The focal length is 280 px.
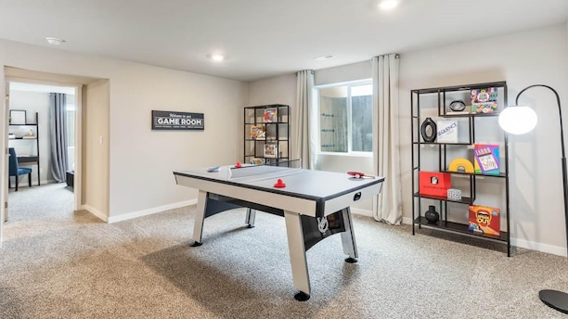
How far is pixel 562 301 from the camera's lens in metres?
2.01

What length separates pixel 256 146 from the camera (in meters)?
5.72

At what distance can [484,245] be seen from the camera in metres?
3.09

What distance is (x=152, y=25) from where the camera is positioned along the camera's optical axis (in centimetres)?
280

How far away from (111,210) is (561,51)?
563cm

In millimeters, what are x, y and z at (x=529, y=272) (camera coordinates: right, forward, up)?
(2162, 2488, -992)

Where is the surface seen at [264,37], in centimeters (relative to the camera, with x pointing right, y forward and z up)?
(-22, 318, 137)

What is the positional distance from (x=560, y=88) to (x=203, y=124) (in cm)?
478

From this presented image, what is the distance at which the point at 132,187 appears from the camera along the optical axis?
14.0ft

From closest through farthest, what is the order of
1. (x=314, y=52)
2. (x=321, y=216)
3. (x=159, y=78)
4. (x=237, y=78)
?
(x=321, y=216)
(x=314, y=52)
(x=159, y=78)
(x=237, y=78)

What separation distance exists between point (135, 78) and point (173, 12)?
2062 millimetres

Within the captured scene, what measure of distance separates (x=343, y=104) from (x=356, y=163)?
1020 mm

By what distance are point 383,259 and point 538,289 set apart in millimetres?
1164

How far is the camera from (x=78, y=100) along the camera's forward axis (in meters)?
4.56

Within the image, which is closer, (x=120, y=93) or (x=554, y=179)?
(x=554, y=179)

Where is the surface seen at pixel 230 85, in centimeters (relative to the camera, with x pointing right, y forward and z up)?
(-103, 551, 143)

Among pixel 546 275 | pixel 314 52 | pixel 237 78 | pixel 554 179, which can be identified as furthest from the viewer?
pixel 237 78

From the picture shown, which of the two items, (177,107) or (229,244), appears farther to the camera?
(177,107)

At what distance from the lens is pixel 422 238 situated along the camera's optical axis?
130 inches

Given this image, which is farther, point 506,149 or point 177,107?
point 177,107

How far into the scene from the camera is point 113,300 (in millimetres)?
2126

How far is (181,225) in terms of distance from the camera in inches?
152

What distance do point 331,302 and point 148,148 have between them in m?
3.61
